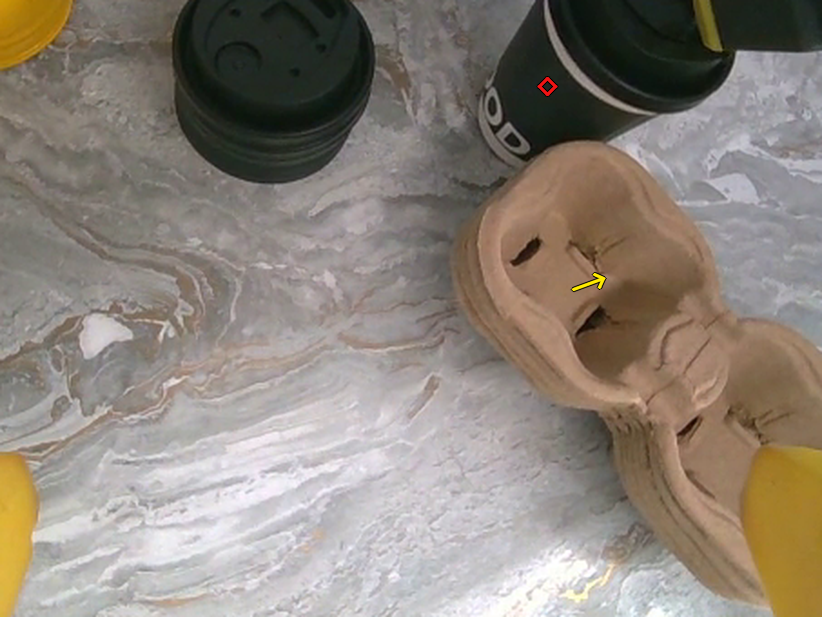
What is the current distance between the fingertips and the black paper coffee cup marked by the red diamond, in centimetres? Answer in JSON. {"answer_cm": 25.2}
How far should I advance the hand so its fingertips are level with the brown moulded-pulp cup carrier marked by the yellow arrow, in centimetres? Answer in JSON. {"answer_cm": 23.7}
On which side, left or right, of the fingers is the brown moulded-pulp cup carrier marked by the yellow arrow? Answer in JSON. {"answer": "right"}
